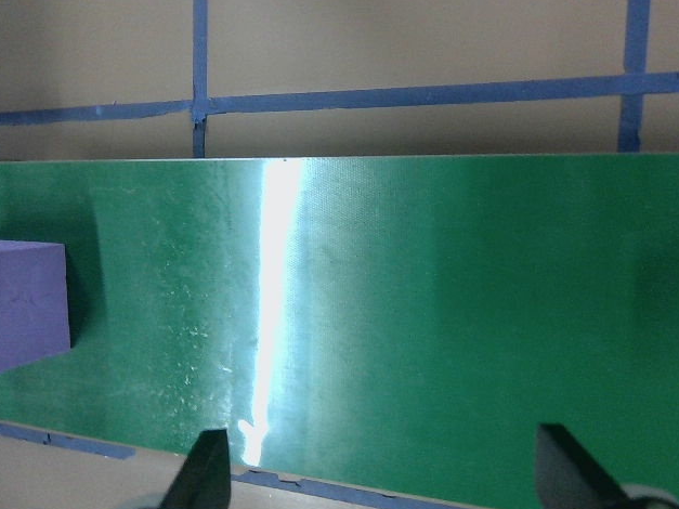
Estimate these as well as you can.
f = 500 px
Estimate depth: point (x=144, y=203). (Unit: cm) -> 24.9 centimetres
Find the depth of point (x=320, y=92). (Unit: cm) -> 28.7 centimetres
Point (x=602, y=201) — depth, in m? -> 0.188 metres
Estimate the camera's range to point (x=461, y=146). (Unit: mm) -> 267 millimetres
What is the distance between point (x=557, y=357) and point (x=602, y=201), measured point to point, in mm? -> 63 millimetres
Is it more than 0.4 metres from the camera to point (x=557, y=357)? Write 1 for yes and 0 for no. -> 0
